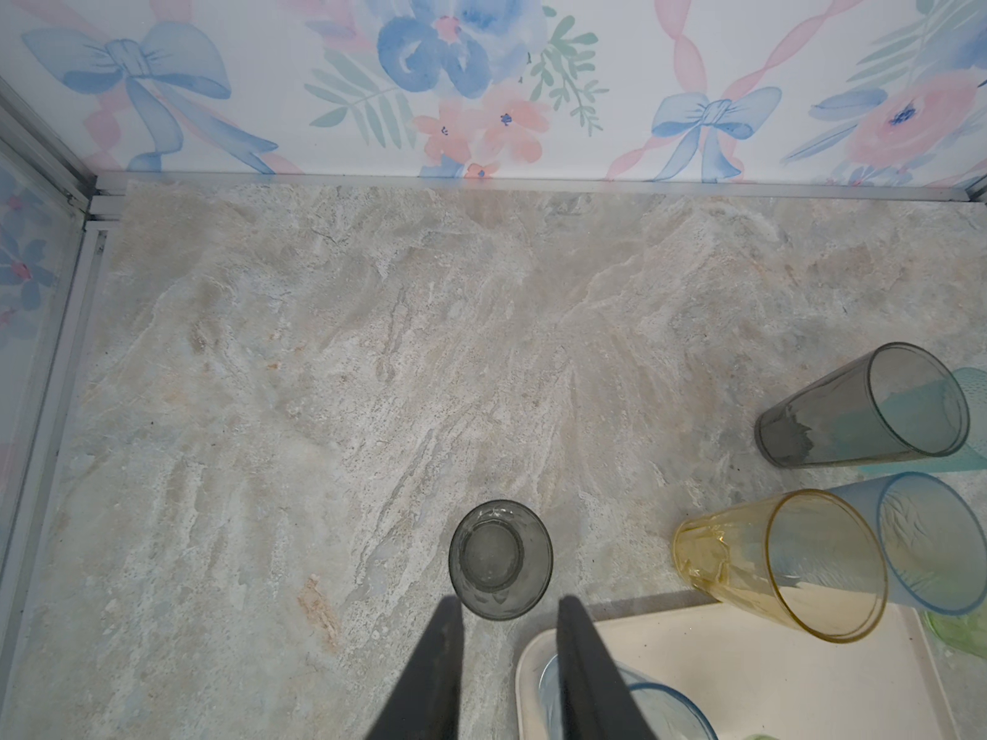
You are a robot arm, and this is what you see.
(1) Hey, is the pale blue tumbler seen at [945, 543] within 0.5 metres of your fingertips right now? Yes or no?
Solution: yes
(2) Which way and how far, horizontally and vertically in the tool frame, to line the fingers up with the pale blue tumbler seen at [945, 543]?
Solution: right: 0.309 metres, down: 0.146 metres
